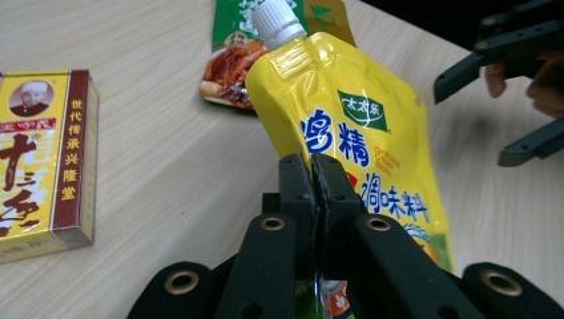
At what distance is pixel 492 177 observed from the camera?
250 millimetres

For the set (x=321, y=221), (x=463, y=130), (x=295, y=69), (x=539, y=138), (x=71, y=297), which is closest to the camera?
(x=321, y=221)

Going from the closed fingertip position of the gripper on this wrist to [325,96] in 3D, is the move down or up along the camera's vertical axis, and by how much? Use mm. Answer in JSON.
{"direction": "up", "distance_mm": 35}

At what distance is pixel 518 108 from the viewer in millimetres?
328

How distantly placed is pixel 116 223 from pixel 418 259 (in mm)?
163

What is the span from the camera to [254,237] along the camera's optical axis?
0.215ft

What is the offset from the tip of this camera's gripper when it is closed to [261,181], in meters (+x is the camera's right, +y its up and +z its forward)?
(-0.024, -0.008, 0.087)

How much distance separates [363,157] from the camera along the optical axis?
0.132 m

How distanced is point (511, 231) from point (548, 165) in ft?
0.368

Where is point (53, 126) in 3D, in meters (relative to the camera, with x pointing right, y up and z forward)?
(-0.134, 0.019, 0.168)

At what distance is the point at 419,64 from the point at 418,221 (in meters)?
0.254

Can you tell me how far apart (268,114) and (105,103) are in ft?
0.531

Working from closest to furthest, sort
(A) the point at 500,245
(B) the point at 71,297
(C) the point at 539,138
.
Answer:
(B) the point at 71,297
(C) the point at 539,138
(A) the point at 500,245

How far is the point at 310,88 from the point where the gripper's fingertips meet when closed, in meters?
0.038

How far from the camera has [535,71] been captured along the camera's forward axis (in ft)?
0.744

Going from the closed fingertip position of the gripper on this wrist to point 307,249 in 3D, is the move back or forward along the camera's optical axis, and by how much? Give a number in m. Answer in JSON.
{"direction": "back", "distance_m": 0.033}

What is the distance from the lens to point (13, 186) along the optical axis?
143mm

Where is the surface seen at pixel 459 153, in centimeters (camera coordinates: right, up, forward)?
(16.1, 0.6, 26.1)

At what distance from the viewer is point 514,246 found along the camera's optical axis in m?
0.211

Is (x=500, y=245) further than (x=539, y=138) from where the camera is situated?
Yes

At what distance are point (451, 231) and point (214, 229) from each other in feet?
0.547

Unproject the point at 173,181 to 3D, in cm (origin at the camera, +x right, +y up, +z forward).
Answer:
(-7.1, -1.4, 18.8)

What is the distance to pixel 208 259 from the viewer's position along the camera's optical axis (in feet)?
0.534

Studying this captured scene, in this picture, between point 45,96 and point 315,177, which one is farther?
point 45,96

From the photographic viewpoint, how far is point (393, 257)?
0.059 meters

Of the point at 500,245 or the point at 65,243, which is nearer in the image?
the point at 65,243

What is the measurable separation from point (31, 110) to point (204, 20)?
195 millimetres
